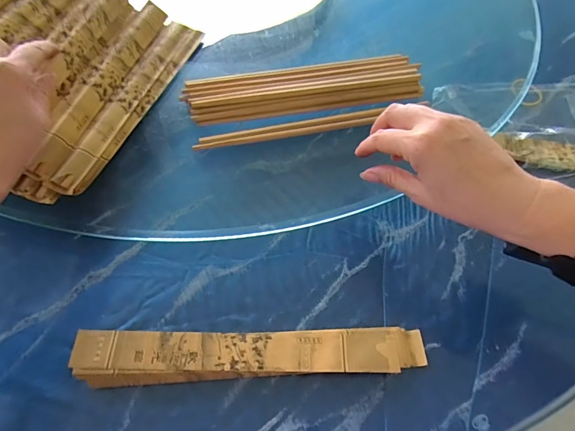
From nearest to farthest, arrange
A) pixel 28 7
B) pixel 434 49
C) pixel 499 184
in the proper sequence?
pixel 499 184, pixel 28 7, pixel 434 49

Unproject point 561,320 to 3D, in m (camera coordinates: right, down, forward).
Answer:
(0.281, 0.108, 0.396)

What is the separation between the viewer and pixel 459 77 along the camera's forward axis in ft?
1.616

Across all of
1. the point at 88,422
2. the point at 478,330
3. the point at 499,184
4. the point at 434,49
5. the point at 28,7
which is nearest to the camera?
the point at 499,184

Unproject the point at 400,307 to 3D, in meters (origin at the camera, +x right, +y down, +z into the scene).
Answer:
(0.106, 0.086, 0.361)

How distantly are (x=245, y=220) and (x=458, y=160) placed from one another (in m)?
0.221

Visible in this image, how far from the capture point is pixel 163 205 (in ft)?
1.325

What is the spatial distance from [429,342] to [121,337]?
0.266m

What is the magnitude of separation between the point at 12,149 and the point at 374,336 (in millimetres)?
318

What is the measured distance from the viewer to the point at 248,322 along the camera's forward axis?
1.150 feet

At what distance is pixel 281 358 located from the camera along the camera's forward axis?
0.319 m

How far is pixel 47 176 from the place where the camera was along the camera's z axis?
1.161ft

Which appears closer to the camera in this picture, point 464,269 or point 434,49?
point 464,269

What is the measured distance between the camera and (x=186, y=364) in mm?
315

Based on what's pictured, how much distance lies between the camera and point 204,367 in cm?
31.4

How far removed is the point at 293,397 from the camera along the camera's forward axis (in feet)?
1.046

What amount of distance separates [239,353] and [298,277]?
91 mm

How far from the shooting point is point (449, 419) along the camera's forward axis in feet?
1.034

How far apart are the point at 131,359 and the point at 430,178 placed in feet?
0.901

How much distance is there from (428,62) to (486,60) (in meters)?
0.083

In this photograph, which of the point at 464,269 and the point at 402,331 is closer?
the point at 402,331

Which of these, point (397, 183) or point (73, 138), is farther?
point (73, 138)

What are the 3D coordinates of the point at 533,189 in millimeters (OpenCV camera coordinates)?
(171, -18, 269)
